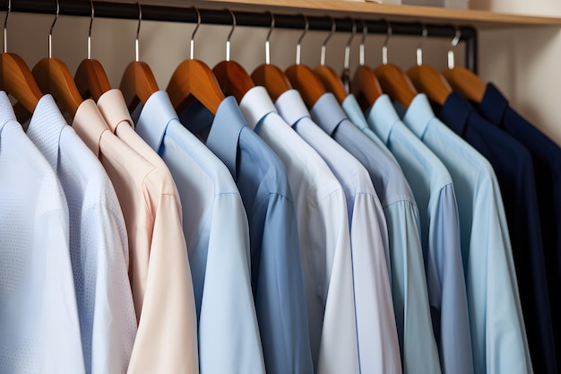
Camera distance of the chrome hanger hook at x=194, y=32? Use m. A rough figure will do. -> around 1.9 metres
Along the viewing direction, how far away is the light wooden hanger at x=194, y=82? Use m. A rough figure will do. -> around 1.8 metres
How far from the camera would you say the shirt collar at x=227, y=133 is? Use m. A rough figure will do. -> around 1.7 metres
